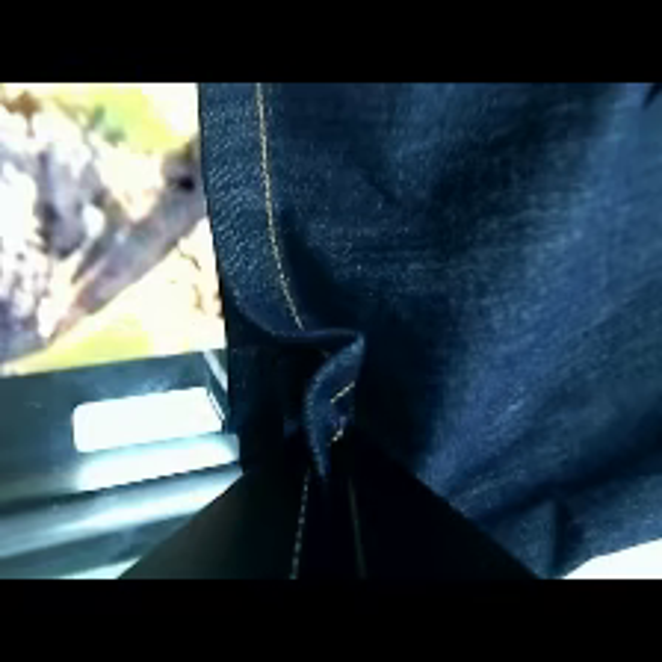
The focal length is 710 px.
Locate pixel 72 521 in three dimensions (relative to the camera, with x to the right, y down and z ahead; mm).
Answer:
(-61, 46, 183)

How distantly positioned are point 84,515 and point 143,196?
85 millimetres

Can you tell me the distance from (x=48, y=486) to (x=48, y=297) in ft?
0.166

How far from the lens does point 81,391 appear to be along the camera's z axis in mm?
168

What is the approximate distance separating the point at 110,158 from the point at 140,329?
0.040 metres

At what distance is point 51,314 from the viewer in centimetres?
15.7

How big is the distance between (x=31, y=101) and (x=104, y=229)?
0.095ft

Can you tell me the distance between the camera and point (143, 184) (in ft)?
0.498

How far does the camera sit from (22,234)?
14.7cm

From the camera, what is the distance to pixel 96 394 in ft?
0.556

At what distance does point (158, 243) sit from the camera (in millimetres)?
159

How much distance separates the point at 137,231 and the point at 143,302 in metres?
0.017

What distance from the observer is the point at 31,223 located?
0.147m

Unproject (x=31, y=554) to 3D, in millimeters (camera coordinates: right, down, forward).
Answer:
(-71, 54, 182)

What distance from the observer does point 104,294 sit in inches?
6.28

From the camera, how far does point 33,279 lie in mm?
152

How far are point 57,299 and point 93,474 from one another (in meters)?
0.048

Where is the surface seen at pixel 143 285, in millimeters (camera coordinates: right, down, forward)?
(-38, -13, 162)
